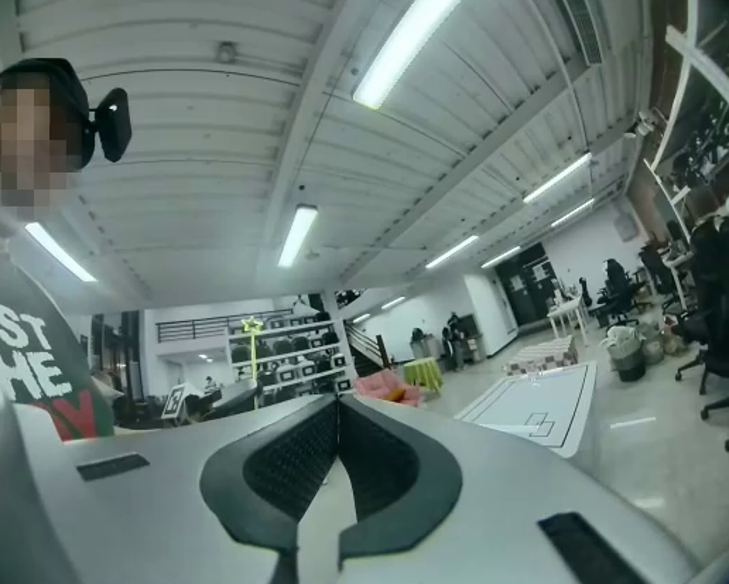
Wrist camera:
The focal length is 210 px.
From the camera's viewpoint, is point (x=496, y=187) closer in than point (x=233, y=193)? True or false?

false

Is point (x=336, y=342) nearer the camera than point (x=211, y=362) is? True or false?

true

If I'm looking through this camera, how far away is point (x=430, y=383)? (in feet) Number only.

12.2

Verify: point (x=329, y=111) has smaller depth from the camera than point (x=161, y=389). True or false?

true

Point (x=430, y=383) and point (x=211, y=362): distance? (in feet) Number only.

27.8

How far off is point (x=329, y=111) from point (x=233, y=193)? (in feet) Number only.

3.9

